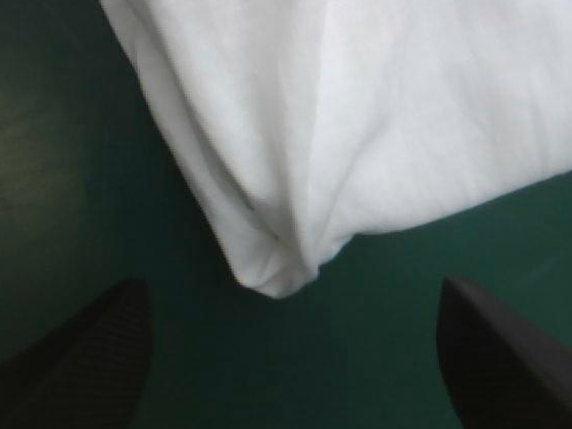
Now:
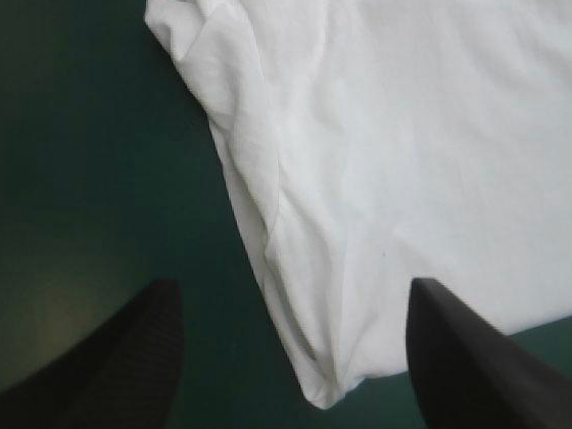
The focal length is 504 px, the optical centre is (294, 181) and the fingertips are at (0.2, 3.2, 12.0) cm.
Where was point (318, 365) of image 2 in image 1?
[261, 219]
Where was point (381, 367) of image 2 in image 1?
[386, 215]
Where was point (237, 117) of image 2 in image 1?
out of view
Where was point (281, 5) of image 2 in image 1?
out of view
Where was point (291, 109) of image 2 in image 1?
out of view
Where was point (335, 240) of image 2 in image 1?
out of view
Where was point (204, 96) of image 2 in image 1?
out of view
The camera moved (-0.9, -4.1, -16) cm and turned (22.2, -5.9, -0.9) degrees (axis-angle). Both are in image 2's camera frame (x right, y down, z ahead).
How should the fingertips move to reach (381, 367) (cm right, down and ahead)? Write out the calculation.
Match in image 1: (386, 215)
Lens distortion: small
With the camera's turn undone = (386, 215) rotated by (-22.2, 5.9, 0.9) degrees = (453, 434)
Shift in x = 453 - 381 = 72 px
Pixels from centre = 453 - 294 = 159 px
Depth = (focal length * move right - pixels from centre * move ahead) / shift = (504 * (-0.9) - 159 * (-16)) / 72 = (-453.6 - (-2544)) / 72 = 2090.4 / 72 = 29.0 cm
Right of the camera = (x - centre x) * depth / focal length = (381 - 294) * 29.0 / 504 = 5.0 cm
Down from the camera = (y - centre y) * depth / focal length = (367 - 181) * 29.0 / 504 = 10.7 cm
From the fingertips = (right, down, depth) - fingertips = (5.0, 10.7, 29.0) - (0.2, 3.2, 12.0) = (4.8, 7.5, 17.0) cm
Would the fingertips close on that exact spot? no
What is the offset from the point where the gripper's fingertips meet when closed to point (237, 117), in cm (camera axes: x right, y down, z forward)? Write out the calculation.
Match in image 1: out of view, so can't triangulate
Estimated depth ≈ 29.3 cm
Right of the camera = (x - centre x) * depth / focal length = (237 - 294) * 29.3 / 504 = -3.3 cm
Down from the camera = (y - centre y) * depth / focal length = (117 - 181) * 29.3 / 504 = -3.7 cm
From the fingertips = (right, down, depth) - fingertips = (-3.3, -3.7, 29.3) - (0.2, 3.2, 12.0) = (-3.5, -6.9, 17.3) cm
Would the fingertips close on that exact spot? no
